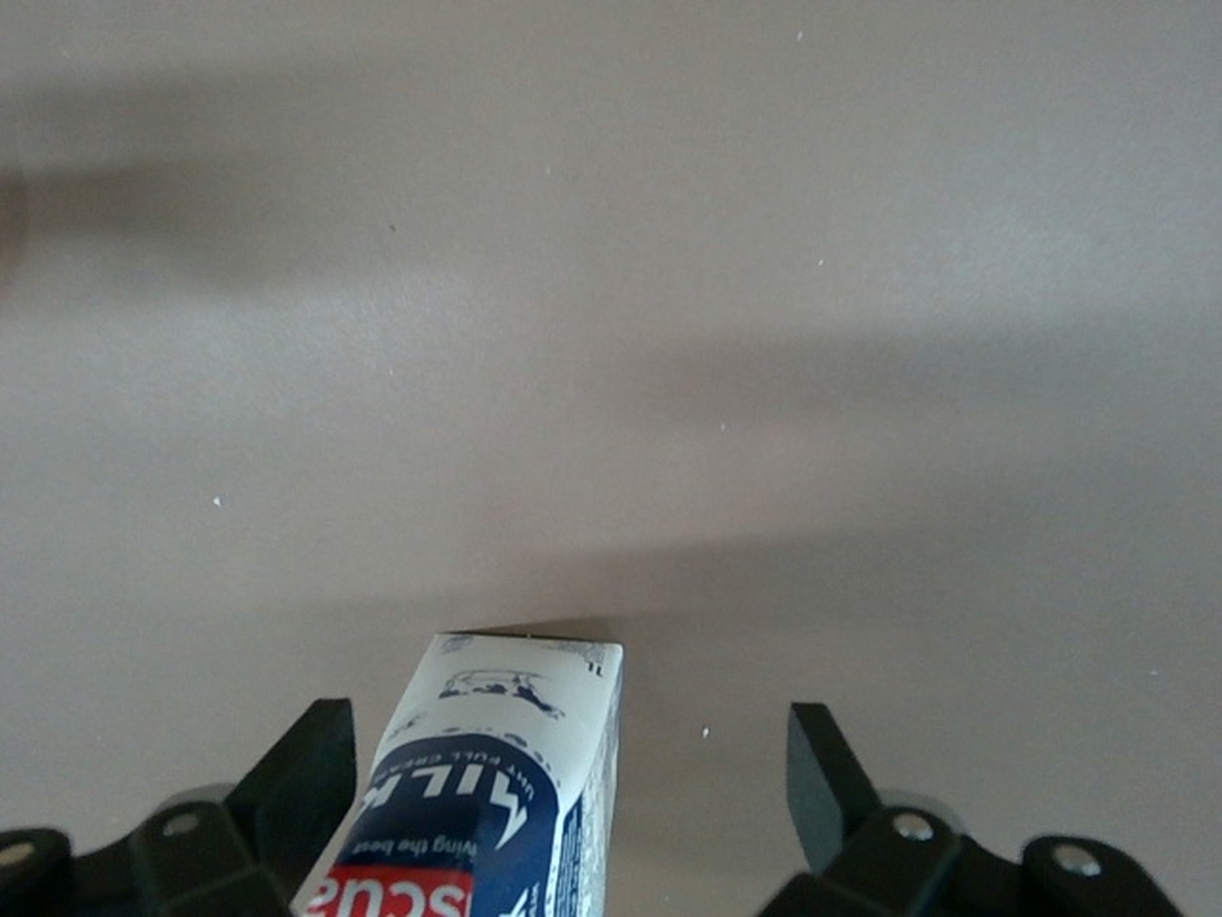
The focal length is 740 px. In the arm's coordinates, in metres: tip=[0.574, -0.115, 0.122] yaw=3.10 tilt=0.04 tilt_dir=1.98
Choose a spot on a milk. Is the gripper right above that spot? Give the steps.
Milk: at (503, 767)
Spot straight below the gripper: (585, 581)
Gap right in the image ≈ -0.018 m
Gap up in the image ≈ -0.012 m
Image right, in the arm's axes = (cos(yaw), sin(yaw)) = (cos(3.10), sin(3.10)) = (-0.999, 0.042)
Image up, in the arm's axes = (-sin(yaw), cos(yaw)) = (-0.042, -0.999)
Move = gap right · image right + gap up · image up = -0.018 · (-0.999, 0.042) + (-0.012) · (-0.042, -0.999) = (0.018, 0.011) m
Target = tip + move = (0.574, -0.115) + (0.018, 0.011) = (0.592, -0.104) m
Distance to move = √(0.018² + 0.011²) = 0.021 m
Lined up (within 0.02 m)? 0.021 ≥ 0.02, so no
